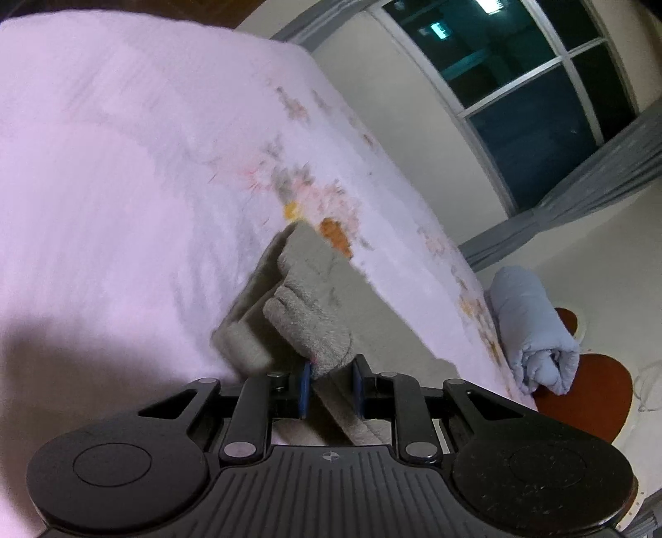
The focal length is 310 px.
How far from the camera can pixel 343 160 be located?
582mm

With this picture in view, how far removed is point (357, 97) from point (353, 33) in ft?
1.252

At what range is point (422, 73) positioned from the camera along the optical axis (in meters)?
1.332

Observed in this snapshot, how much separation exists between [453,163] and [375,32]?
34.99 inches

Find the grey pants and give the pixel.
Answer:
(314, 314)

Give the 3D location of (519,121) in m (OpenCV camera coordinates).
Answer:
(1.158, -1.024, 1.448)

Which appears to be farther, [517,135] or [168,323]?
[517,135]

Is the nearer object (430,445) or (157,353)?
(430,445)

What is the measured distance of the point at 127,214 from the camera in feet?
0.485

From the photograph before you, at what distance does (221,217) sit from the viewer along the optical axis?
0.224 m

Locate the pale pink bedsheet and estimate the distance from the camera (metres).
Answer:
(123, 165), 0.156 metres

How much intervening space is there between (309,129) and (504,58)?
5.385ft

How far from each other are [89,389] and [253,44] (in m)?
0.715

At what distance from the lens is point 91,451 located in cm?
4.7

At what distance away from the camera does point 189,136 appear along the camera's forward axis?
9.08 inches

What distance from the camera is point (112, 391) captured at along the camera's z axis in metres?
0.104

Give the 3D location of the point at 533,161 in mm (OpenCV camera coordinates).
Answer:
(1313, -827, 1582)

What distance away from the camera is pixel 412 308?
1.553 ft
